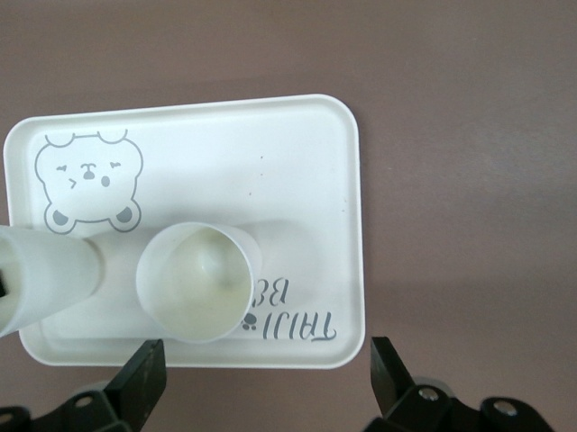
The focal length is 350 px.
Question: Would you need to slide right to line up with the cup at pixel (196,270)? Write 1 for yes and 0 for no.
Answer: 0

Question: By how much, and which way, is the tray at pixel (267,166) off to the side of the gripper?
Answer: left by 0.7 centimetres

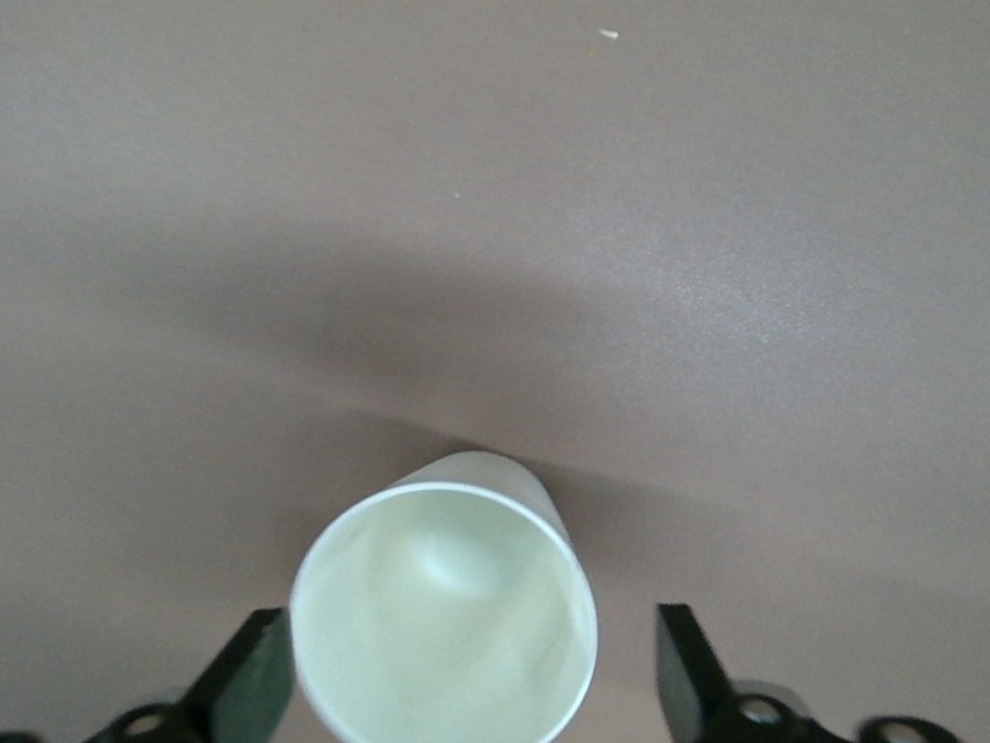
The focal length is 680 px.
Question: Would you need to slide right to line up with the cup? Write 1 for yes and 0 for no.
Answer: 0

